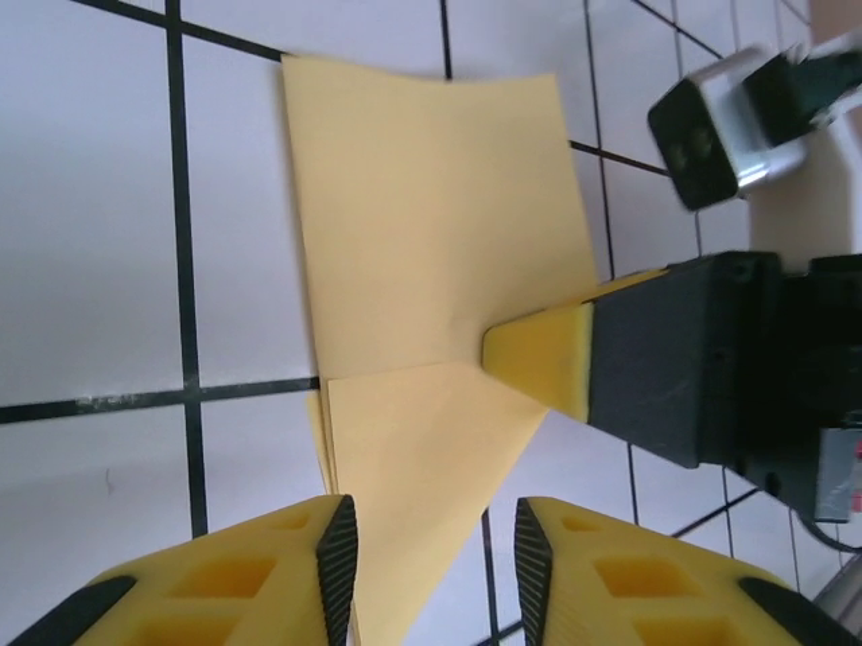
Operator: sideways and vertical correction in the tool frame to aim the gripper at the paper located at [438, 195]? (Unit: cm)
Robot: Right 0.1 cm, then up 2.9 cm.
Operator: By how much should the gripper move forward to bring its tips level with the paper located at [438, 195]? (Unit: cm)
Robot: Approximately 12.6 cm.
